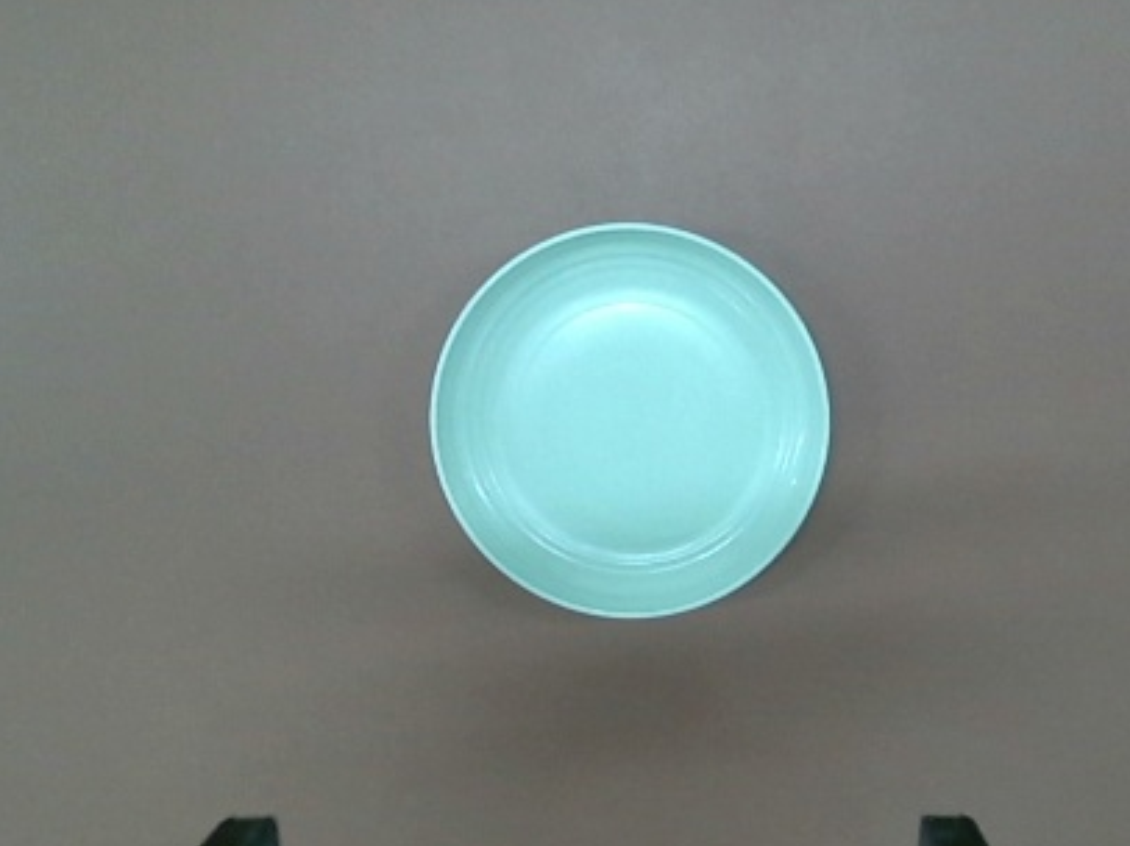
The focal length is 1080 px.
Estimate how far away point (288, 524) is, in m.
0.57
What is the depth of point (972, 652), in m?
0.57
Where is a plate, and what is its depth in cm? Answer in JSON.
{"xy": [627, 418], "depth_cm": 55.1}
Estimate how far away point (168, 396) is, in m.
0.56
